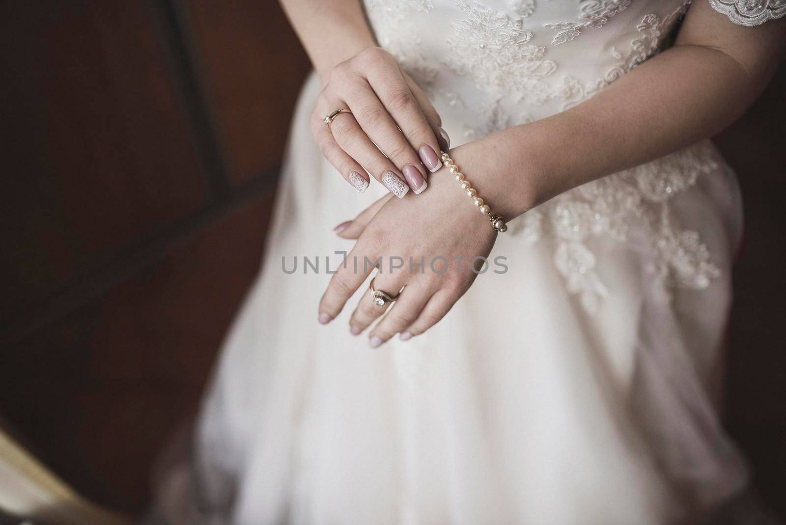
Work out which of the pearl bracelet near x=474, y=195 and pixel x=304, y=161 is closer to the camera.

the pearl bracelet near x=474, y=195

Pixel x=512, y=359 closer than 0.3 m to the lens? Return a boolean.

False

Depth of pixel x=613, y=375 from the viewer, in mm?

Close to 575 mm.

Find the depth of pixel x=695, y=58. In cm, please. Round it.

46 cm or so.

